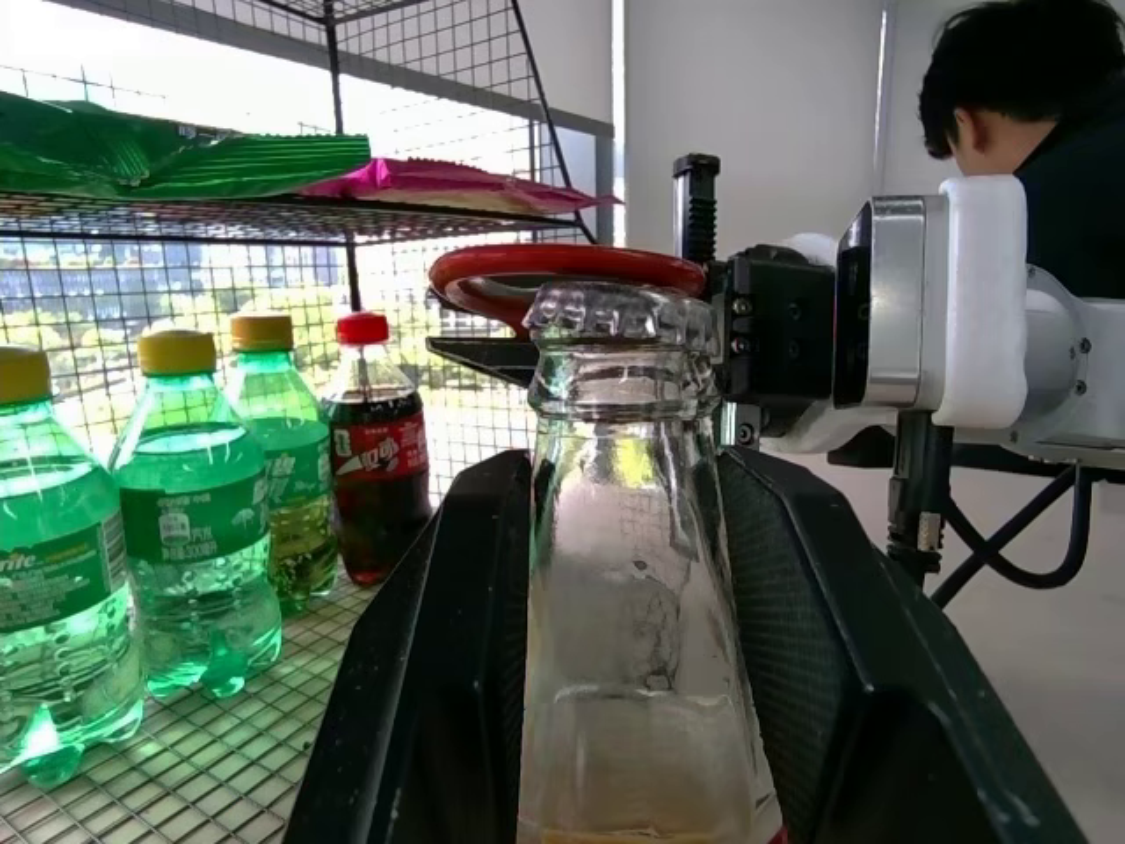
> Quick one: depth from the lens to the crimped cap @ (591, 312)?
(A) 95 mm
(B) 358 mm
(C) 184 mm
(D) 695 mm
A
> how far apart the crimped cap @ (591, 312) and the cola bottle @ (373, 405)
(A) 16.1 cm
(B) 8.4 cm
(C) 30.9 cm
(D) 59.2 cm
C
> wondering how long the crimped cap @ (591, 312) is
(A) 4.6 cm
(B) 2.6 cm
B
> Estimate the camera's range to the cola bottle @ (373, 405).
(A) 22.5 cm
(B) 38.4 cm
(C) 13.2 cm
B
